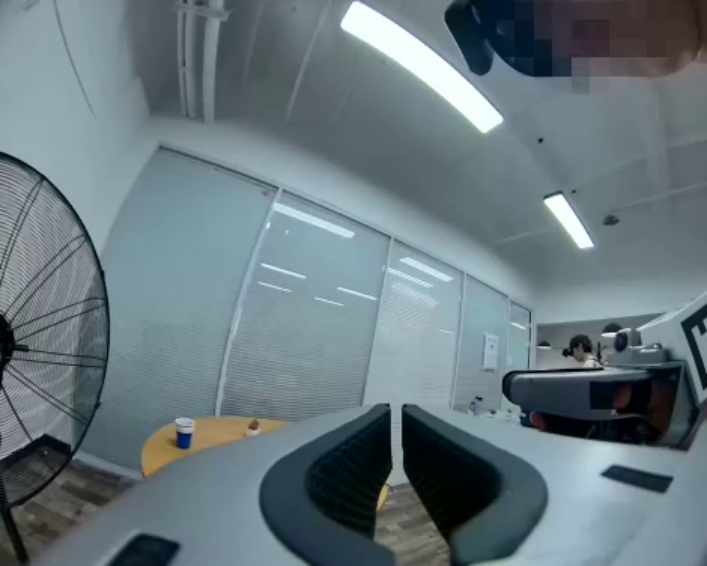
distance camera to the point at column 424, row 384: 212 cm
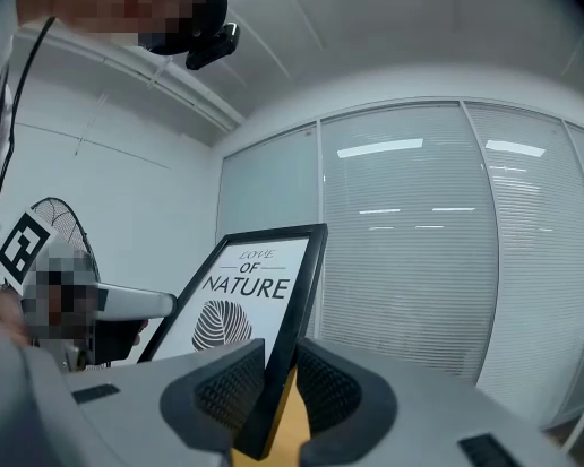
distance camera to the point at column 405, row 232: 93 cm
